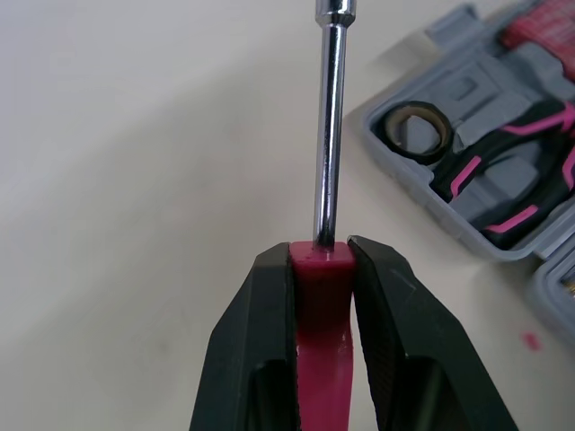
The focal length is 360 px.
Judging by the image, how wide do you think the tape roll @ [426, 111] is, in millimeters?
Looks like 42 millimeters.
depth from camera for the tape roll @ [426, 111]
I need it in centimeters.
Its depth is about 21.7 centimeters.
